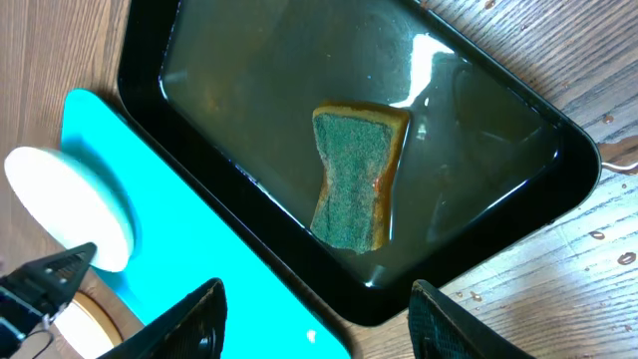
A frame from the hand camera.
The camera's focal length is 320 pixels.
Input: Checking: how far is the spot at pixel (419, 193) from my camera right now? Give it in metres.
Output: ~0.211 metres
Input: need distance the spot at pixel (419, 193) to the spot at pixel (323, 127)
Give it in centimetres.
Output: ~7.6 centimetres
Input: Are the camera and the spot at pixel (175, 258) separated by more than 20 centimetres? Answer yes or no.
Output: yes
